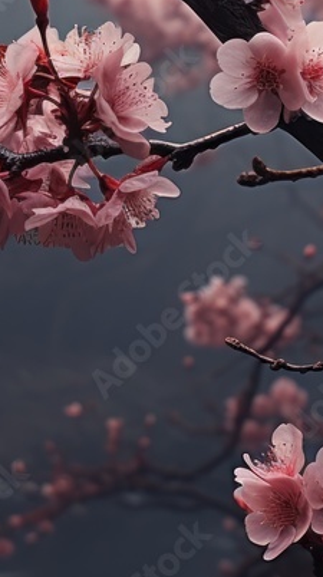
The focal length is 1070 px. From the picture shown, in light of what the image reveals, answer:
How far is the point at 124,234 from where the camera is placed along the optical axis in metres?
0.48

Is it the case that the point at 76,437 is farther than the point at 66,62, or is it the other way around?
the point at 76,437

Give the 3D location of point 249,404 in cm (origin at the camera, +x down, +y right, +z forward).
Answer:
(17, 13, 166)

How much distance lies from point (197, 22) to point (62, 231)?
6.00 ft

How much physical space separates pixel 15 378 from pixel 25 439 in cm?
13

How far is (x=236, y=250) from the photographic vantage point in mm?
2509

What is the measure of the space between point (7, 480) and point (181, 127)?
2.91 ft

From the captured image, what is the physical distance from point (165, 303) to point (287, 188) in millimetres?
427

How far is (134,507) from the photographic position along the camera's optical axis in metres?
2.24

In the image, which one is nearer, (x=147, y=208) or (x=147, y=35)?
(x=147, y=208)

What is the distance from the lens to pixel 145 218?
50 cm

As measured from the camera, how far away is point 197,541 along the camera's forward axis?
2.36 metres

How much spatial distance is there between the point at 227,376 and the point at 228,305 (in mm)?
299

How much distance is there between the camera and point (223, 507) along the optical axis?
2.05 meters

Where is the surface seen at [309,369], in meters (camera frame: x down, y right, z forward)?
(0.03, 0.06, 0.48)

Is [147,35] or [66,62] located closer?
[66,62]

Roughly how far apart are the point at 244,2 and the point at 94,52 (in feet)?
0.23

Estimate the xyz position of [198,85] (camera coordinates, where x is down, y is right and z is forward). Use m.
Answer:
(-0.48, 0.09, 2.49)

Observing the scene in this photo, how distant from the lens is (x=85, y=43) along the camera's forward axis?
1.60 feet

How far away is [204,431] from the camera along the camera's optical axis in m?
2.17

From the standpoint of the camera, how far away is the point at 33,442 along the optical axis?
2312mm
